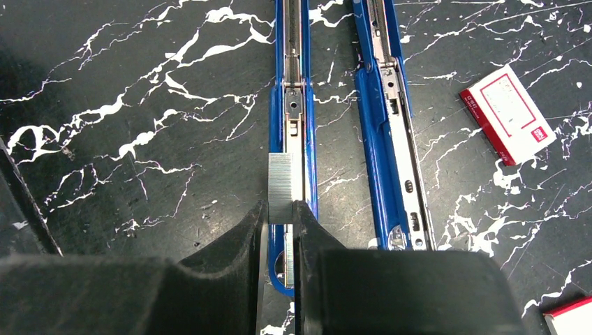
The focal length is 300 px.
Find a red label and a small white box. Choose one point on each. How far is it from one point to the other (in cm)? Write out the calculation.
Red label: pixel (539, 134), depth ≈ 22.6 cm
Small white box: pixel (500, 104), depth ≈ 22.7 cm
Offset in the image plane ≈ 3.7 cm
Depth offset = 22.7 − 22.6 = 0.1 cm
Straight-line distance = √(offset in the image plane² + depth offset²) = √(3.7² + 0.1²) = 3.7 cm
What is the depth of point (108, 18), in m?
0.23
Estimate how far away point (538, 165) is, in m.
0.24
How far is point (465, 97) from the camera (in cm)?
23.3
